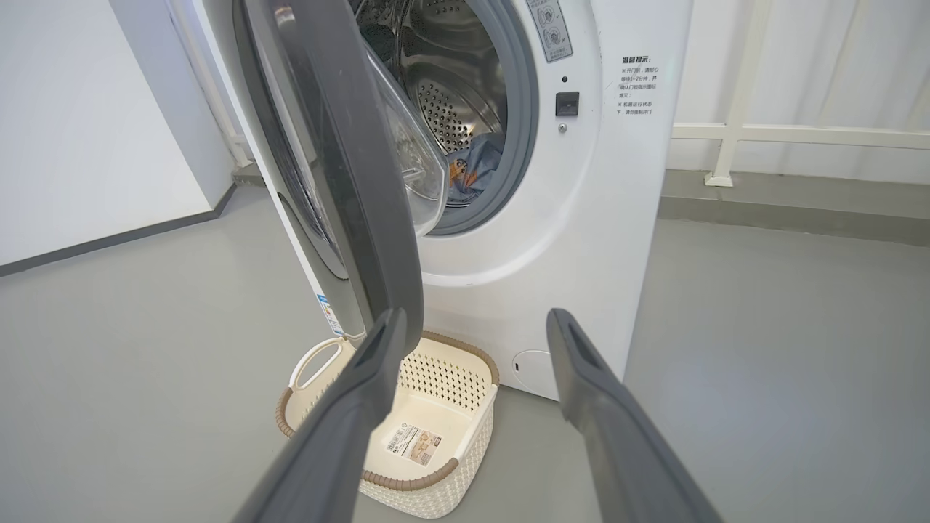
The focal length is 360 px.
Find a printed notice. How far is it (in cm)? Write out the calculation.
Location: (415, 442)
Endpoints: (393, 435), (435, 451)
Apparent size = √((435 − 393)² + (451 − 435)²) = 45 px
Physical size ≈ 7.2 cm
Depth = focal length × physical size ÷ apparent size = 360 × 7.2 ÷ 45 = 57.6 cm
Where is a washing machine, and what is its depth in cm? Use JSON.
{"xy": [547, 75], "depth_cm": 33.0}
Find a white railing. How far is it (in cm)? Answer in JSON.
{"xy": [734, 131], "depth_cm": 89.3}
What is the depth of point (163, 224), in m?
1.440
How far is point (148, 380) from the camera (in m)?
0.731
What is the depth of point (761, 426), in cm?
49.4
